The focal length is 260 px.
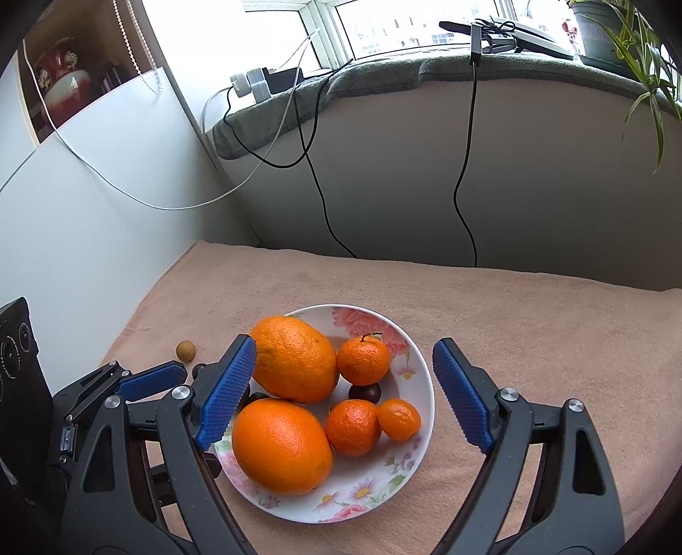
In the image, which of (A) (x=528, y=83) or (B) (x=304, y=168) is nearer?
(A) (x=528, y=83)

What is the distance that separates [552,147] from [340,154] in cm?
29.5

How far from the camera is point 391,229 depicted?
1.384ft

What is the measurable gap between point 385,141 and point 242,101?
1.133 ft

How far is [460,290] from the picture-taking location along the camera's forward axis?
0.230 m

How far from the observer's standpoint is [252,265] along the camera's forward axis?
36.5 centimetres

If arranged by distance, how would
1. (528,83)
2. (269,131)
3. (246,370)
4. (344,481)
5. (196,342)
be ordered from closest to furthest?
(246,370), (344,481), (528,83), (196,342), (269,131)

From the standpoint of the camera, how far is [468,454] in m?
0.131

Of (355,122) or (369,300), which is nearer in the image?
(369,300)

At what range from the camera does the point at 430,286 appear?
24.4 cm

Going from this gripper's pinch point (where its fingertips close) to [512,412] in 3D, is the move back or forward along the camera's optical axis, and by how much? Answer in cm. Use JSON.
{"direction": "back", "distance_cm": 7.0}

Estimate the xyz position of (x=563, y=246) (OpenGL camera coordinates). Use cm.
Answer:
(32.9, 3.4, -28.6)

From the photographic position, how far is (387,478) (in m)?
0.121

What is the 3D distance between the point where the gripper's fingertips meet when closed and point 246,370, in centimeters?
5.2

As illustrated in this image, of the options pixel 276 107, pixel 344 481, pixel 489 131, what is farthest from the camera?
pixel 276 107

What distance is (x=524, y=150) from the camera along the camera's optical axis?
236mm

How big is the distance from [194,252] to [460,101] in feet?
1.697

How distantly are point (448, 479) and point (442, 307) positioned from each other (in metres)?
0.148

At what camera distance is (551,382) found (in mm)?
138

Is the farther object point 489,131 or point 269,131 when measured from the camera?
point 269,131

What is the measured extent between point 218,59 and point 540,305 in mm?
758

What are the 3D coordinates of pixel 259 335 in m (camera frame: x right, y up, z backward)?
(-0.056, -0.044, -0.167)

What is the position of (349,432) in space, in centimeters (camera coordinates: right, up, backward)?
(0.4, -9.9, -13.7)

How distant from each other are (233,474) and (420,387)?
0.507 feet

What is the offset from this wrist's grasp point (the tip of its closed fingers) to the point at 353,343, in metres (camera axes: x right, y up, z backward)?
(0.006, -0.014, -0.044)

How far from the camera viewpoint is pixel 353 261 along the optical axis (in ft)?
1.009

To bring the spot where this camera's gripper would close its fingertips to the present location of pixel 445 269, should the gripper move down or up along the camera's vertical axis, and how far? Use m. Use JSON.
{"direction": "up", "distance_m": 0.036}
